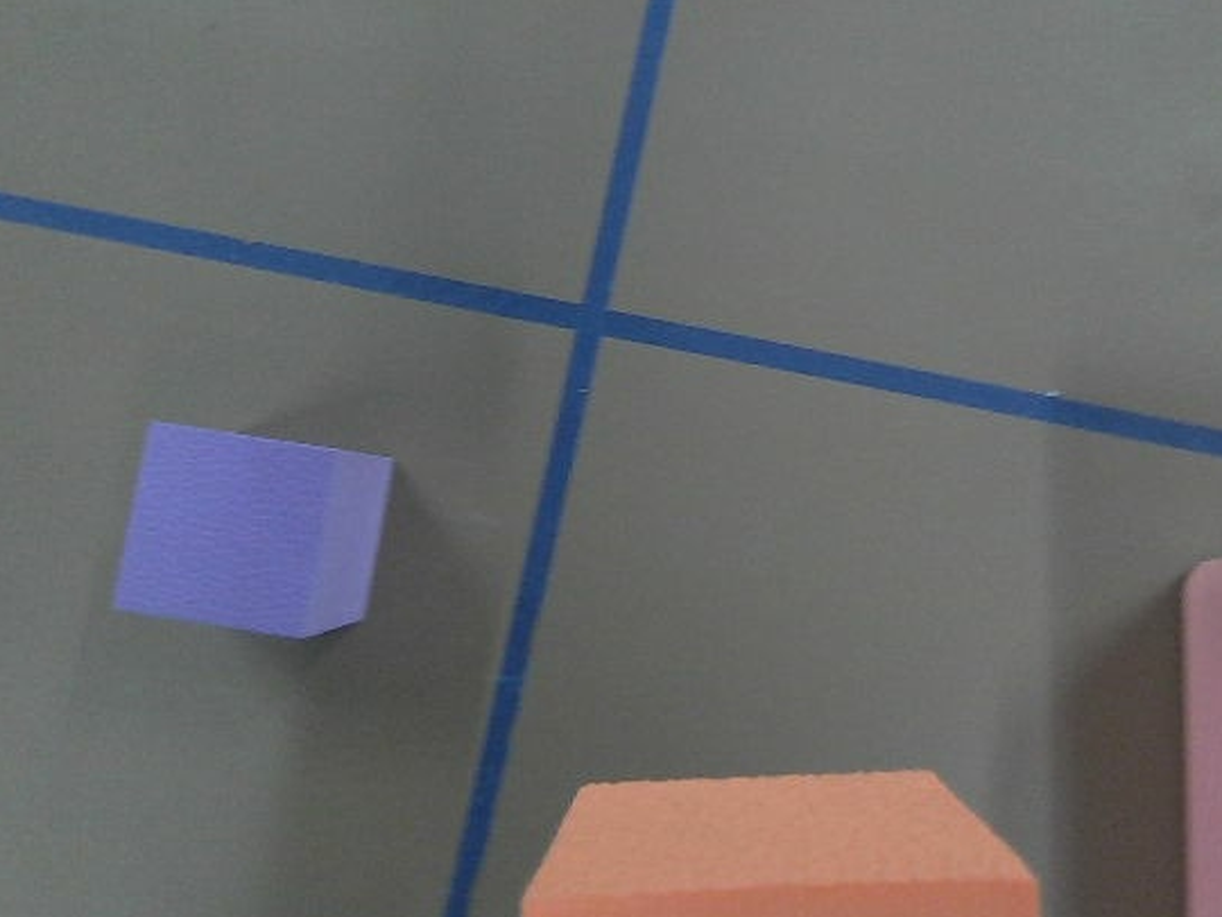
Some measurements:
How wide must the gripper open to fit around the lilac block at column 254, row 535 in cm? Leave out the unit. 8.0
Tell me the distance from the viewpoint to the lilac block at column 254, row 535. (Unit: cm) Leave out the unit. 33.1
